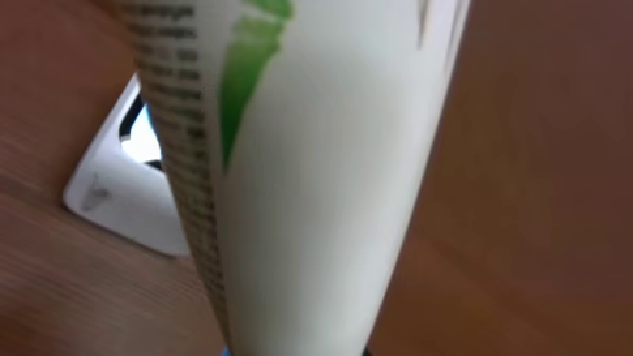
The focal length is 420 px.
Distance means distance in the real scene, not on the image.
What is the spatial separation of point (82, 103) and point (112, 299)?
14.6 cm

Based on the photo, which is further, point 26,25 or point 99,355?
point 26,25

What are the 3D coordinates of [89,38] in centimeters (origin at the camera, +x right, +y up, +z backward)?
(-18.3, 11.2, -33.1)

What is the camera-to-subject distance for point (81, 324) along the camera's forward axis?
248 millimetres

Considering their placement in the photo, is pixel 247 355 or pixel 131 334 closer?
pixel 247 355

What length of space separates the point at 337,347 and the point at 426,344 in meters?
0.375

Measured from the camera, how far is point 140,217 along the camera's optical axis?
266mm

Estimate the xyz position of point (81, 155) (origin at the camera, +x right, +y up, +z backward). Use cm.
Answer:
(-16.5, 1.6, -28.9)

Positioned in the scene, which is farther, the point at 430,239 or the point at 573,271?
the point at 573,271

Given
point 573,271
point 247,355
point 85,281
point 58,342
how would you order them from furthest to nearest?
point 573,271 → point 85,281 → point 58,342 → point 247,355

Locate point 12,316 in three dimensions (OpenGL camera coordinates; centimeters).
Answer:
(-17.3, -7.9, -23.0)

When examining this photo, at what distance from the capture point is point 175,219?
10.39 inches

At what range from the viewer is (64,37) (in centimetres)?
31.9

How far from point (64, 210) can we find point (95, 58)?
5.17 inches

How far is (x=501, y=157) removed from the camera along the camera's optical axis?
0.415m

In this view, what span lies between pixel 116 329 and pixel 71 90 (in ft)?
0.577

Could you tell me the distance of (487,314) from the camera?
0.471 metres

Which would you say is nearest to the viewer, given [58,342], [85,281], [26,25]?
[58,342]

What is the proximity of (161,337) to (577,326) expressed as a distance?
52.0cm

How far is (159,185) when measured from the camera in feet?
0.819

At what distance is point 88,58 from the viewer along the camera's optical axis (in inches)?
12.72

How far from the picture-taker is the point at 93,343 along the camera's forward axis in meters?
0.248

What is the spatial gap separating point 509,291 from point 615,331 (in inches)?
6.94
